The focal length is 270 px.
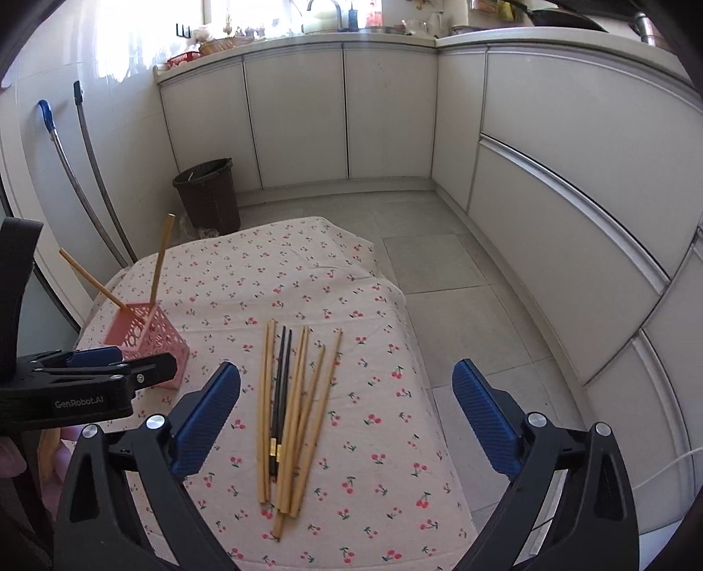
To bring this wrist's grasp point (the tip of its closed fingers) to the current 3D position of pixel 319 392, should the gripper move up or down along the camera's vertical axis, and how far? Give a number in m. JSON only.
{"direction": "down", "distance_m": 0.081}

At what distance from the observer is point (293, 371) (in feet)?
1.018

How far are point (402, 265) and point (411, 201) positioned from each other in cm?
49.0

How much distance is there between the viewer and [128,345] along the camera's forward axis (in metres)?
0.270

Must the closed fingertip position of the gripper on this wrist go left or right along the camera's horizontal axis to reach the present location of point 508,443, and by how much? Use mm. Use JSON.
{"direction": "right", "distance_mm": 48}

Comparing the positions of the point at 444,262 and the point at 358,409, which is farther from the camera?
the point at 444,262

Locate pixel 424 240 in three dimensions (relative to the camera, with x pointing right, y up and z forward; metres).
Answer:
(0.287, 0.182, 0.963)

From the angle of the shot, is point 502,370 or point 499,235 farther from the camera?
point 499,235

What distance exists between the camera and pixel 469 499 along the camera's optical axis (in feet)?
1.200

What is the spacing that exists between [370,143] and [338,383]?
3.568 ft

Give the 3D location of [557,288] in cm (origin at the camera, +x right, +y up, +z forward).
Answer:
(50.5, 0.3, 50.4)

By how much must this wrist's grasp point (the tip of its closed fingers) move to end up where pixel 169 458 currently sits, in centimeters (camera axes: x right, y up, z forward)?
(-5.2, -1.2, -7.6)

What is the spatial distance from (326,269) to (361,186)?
924 millimetres

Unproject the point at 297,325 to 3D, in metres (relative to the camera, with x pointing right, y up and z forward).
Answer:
(-0.068, -0.049, 0.368)

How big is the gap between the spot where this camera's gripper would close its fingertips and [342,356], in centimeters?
20.5

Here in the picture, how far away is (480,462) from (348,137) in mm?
1220

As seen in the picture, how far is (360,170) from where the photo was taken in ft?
3.828

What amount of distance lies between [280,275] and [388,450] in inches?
12.15

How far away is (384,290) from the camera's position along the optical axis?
41.8 centimetres

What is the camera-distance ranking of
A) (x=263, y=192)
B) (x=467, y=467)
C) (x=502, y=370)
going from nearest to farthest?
(x=467, y=467), (x=502, y=370), (x=263, y=192)

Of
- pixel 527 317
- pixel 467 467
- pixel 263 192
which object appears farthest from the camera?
pixel 263 192

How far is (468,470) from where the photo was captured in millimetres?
411

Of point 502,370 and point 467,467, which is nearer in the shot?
point 467,467

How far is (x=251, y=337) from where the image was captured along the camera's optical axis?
0.355 metres

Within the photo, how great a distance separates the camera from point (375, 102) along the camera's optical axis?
935 mm

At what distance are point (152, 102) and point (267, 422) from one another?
4.131ft

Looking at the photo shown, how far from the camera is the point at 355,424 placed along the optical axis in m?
0.265
